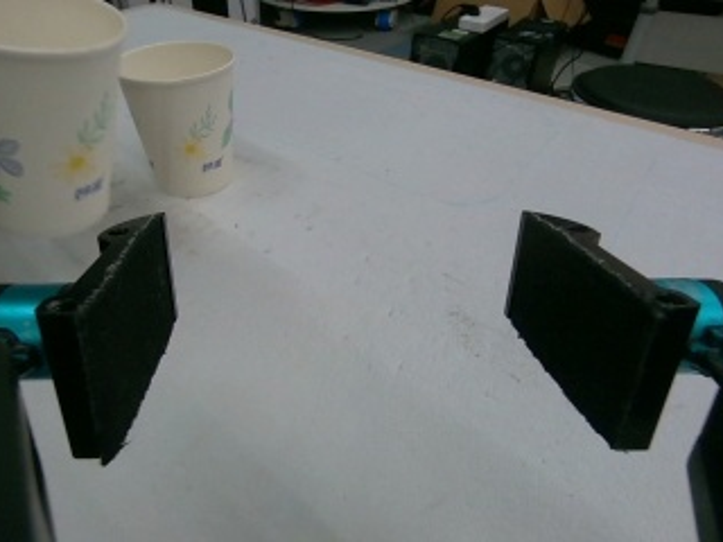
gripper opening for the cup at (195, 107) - 57 millimetres
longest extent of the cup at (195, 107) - 100 millimetres
